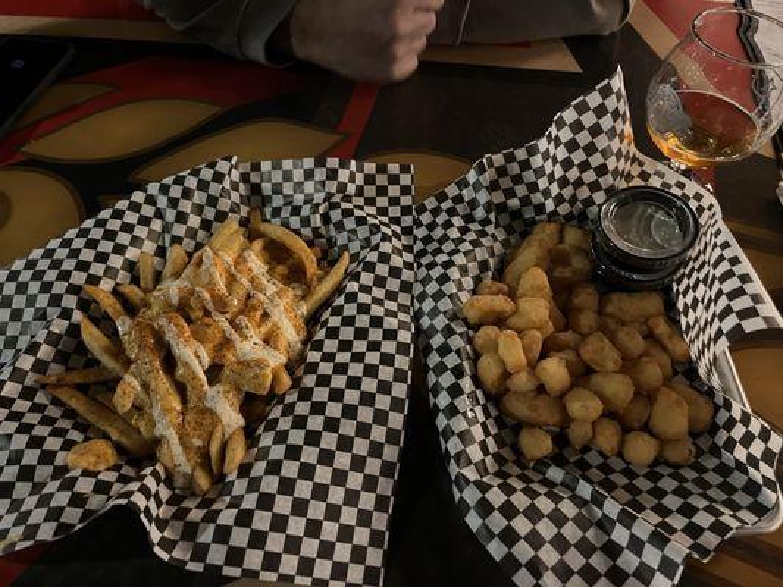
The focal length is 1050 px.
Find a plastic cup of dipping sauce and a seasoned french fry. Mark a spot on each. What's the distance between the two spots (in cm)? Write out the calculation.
Plastic cup of dipping sauce: pixel (642, 238), depth: about 69.4 cm
Seasoned french fry: pixel (103, 420), depth: about 63.8 cm
Difference across the image: about 35.9 cm
Depth difference = 69.4 - 63.8 = 5.6 cm
Straight-line distance = sqrt(difference across the image^2 + depth difference^2) = sqrt(35.9^2 + 5.6^2) = 36.3 cm
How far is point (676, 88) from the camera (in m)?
0.77
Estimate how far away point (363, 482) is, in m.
0.62
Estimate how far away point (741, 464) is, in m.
0.63
